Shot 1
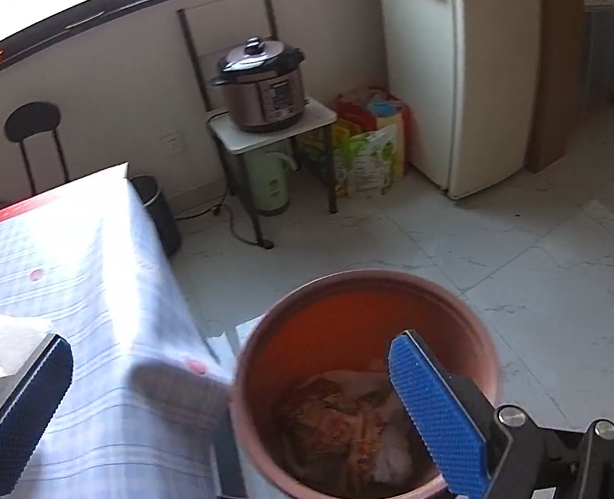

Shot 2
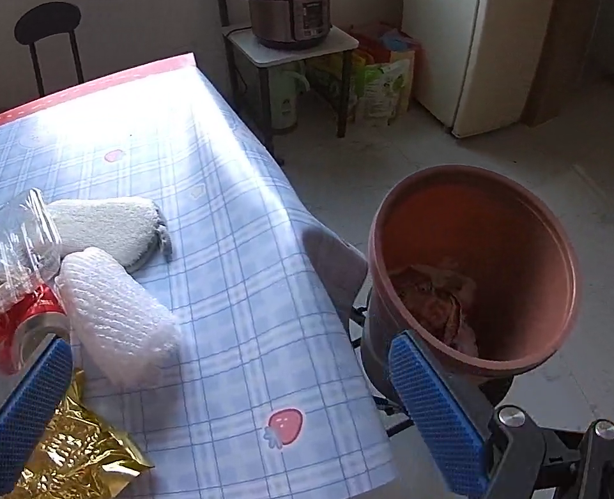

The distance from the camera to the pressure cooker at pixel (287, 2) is 102.6 cm.
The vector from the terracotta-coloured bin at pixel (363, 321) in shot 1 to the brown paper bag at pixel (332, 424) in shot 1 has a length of 12.5 cm.
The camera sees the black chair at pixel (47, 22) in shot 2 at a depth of 85.6 cm.
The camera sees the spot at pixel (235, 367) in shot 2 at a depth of 27.9 cm.
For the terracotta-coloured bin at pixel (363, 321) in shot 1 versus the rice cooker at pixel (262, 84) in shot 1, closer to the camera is the terracotta-coloured bin.
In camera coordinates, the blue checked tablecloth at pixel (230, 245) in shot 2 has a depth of 33.6 cm.
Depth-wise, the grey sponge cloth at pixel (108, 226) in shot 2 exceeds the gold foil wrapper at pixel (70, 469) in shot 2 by 13.2 cm.
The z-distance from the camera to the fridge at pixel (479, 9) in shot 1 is 101.5 cm.
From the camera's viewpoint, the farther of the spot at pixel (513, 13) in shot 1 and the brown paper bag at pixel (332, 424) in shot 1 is the spot at pixel (513, 13) in shot 1.
